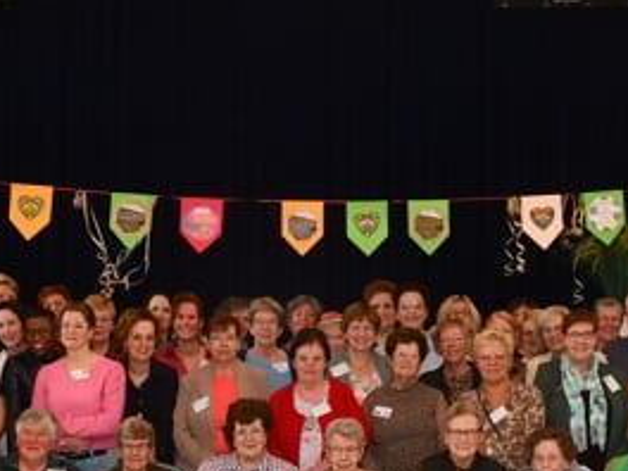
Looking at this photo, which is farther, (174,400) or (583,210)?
(583,210)

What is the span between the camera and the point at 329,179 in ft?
35.6

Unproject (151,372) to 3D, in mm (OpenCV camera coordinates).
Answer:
(-687, 577, 6414)

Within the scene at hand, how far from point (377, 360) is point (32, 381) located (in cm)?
149

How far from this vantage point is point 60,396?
238 inches

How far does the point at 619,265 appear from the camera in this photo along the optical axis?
10198mm

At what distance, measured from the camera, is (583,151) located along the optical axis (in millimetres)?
11097

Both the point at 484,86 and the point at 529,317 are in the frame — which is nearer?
the point at 529,317

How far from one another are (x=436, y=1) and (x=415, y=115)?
811 mm

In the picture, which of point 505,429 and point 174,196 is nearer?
point 505,429

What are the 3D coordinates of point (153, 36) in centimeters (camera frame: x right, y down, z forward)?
(-112, -138, 1070)

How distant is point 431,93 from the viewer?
11.0 metres

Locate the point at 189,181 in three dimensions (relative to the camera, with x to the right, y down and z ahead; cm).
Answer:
(-88, -37, 1079)

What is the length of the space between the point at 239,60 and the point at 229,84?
0.59 feet

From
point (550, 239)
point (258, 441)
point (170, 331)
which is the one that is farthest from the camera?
point (550, 239)

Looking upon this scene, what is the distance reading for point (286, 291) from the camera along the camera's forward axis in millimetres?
10830

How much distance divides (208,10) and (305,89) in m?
0.87

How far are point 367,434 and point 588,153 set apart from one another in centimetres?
558

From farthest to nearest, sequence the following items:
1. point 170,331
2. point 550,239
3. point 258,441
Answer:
point 550,239, point 170,331, point 258,441

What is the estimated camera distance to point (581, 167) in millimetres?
11082

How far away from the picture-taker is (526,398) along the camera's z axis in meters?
5.98

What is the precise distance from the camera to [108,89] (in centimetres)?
1072

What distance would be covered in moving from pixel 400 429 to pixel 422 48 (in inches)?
210
